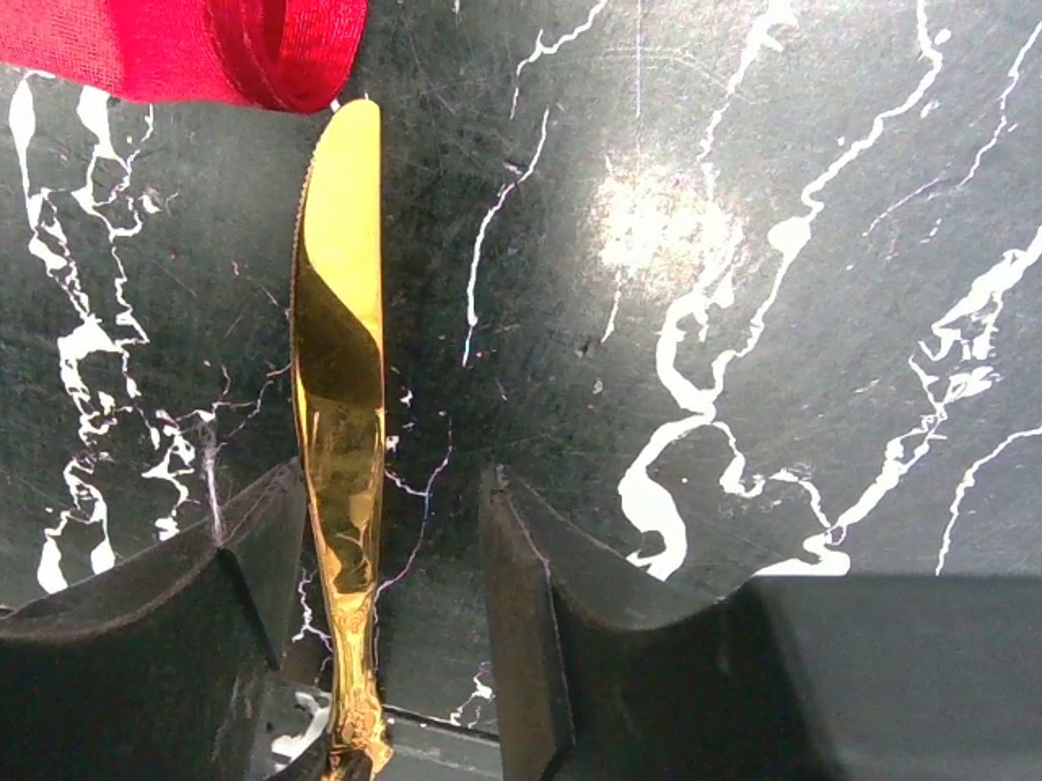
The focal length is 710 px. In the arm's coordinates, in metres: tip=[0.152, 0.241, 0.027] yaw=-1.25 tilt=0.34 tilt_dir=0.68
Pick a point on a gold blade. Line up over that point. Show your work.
Gold blade: pixel (334, 309)
Spot straight below the gripper: (399, 432)
Error right in the image ≈ -0.010 m
Error up in the image ≈ 0.037 m
Image right, in the arm's axes = (cos(yaw), sin(yaw)) = (cos(-1.25), sin(-1.25)) = (0.315, -0.949)
Image up, in the arm's axes = (-sin(yaw), cos(yaw)) = (0.949, 0.315)
Move = error right · image right + error up · image up = -0.010 · (0.315, -0.949) + 0.037 · (0.949, 0.315) = (0.032, 0.021) m
New position = tip + move = (0.152, 0.241) + (0.032, 0.021) = (0.184, 0.262) m
Length of the move = √(0.032² + 0.021²) = 0.038 m
Lined up to begin with (within 0.02 m)? 0.038 ≥ 0.02, so no
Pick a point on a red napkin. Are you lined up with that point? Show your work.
Red napkin: pixel (248, 52)
Spot straight below the gripper: (399, 432)
Error right in the image ≈ -0.015 m
Error up in the image ≈ 0.083 m
Image right, in the arm's axes = (cos(yaw), sin(yaw)) = (cos(-1.25), sin(-1.25)) = (0.315, -0.949)
Image up, in the arm's axes = (-sin(yaw), cos(yaw)) = (0.949, 0.315)
Move = error right · image right + error up · image up = -0.015 · (0.315, -0.949) + 0.083 · (0.949, 0.315) = (0.074, 0.040) m
New position = tip + move = (0.152, 0.241) + (0.074, 0.040) = (0.226, 0.281) m
Length of the move = √(0.074² + 0.040²) = 0.084 m
Lined up (within 0.02 m)? 0.084 ≥ 0.02, so no
